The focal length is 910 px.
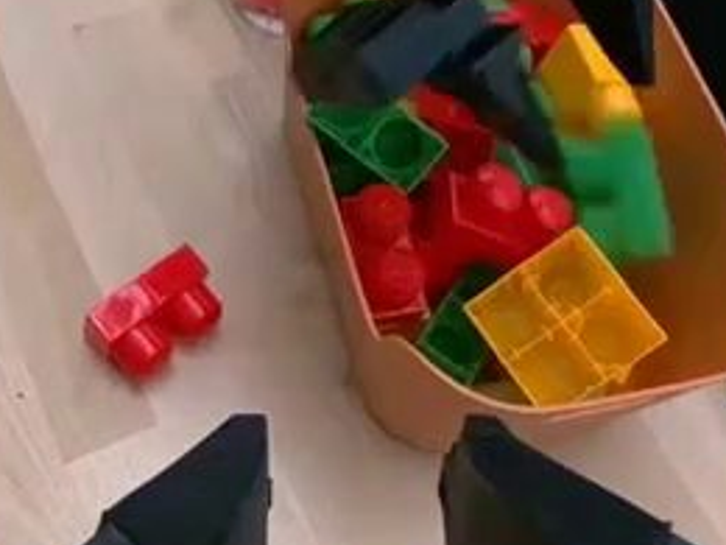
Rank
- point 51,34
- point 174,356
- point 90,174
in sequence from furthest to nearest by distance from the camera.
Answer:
point 51,34
point 90,174
point 174,356

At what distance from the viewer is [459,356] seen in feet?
1.461

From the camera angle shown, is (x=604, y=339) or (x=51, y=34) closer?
(x=604, y=339)

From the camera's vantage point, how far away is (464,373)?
0.438 metres

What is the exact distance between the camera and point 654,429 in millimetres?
492

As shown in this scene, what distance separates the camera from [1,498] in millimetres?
399

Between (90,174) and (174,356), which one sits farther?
(90,174)

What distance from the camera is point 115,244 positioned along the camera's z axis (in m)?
0.472

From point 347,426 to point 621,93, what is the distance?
0.720 feet

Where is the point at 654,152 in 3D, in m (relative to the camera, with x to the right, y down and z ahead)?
(0.147, -0.061, 0.476)

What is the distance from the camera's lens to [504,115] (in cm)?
33.9

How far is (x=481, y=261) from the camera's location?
453 mm

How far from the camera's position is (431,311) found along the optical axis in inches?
17.77

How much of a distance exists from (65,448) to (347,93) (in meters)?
0.230

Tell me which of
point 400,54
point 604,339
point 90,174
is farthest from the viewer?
point 90,174

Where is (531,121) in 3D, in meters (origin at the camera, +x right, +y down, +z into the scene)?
(0.062, -0.056, 0.347)

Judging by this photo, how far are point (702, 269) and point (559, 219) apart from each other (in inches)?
2.95

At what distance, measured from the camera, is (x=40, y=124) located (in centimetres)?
49.5

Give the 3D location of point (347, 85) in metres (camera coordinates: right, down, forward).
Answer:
(-0.006, -0.060, 0.295)

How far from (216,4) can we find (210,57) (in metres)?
0.043

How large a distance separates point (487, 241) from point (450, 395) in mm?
109

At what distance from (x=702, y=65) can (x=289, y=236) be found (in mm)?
1461
